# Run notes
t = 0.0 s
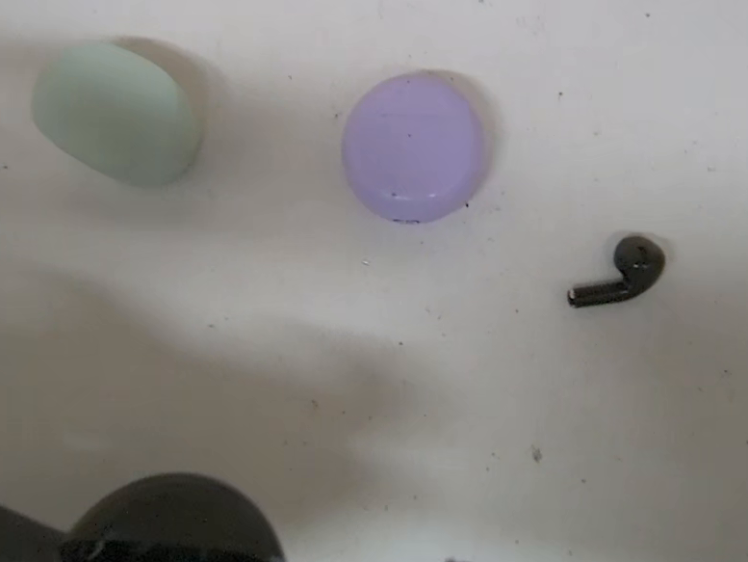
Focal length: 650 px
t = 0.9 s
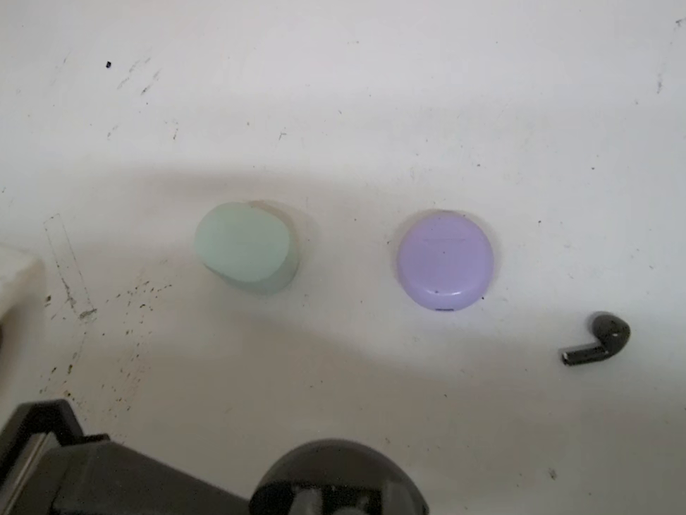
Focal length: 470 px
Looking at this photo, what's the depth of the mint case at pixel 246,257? Roughly 25.6cm.
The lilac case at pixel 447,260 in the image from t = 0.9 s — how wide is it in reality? Roughly 5.0cm.
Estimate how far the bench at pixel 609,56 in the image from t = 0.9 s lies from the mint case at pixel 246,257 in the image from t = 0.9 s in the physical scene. Roughly 25.0cm.
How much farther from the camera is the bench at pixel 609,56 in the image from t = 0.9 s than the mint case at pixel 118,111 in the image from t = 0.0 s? 6.9cm.
